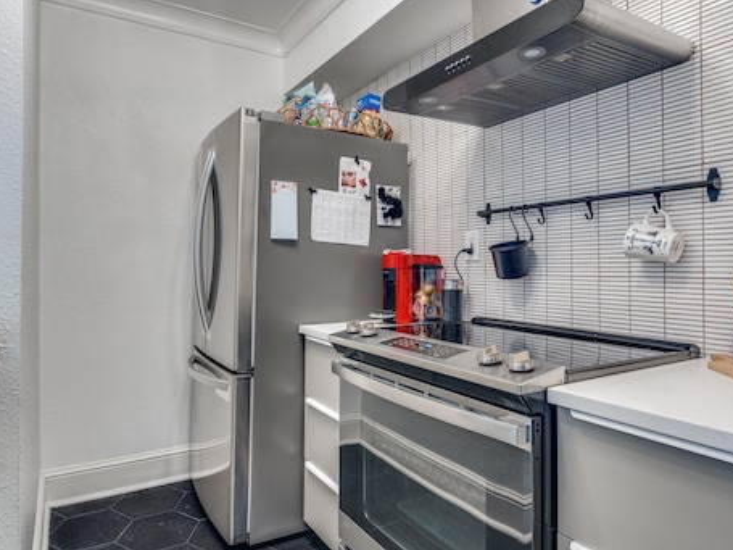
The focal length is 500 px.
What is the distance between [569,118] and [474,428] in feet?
3.71

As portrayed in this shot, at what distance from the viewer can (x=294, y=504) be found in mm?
2035

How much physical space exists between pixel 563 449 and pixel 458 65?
103 centimetres

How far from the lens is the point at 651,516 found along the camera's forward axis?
865 mm

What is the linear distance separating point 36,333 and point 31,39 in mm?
1077

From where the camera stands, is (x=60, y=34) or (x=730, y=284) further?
(x=60, y=34)

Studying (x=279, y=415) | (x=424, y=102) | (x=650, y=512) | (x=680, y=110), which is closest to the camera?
(x=650, y=512)

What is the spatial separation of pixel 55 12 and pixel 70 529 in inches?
90.8

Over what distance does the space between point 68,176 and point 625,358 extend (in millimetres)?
2396

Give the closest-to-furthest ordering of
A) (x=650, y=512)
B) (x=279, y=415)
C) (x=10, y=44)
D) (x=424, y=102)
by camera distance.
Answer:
1. (x=650, y=512)
2. (x=10, y=44)
3. (x=424, y=102)
4. (x=279, y=415)

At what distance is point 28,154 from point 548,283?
1.66 m

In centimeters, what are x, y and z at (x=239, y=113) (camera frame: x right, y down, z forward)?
(-50, -63, 191)

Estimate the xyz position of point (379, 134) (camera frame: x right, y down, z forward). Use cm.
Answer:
(6, -65, 229)

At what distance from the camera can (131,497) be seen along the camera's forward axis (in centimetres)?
242

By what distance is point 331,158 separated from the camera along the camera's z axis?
2.10 m

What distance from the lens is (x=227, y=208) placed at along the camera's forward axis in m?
2.00

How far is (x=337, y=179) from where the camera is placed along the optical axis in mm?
2122

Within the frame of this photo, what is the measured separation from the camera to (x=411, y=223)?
242cm

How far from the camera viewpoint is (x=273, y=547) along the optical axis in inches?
78.8

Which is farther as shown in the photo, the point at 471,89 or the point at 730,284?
the point at 471,89

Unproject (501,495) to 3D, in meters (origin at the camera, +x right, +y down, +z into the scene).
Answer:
(0.29, 0.47, 1.10)

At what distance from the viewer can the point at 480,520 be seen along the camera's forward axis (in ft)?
3.82

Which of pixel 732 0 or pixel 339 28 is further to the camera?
pixel 339 28
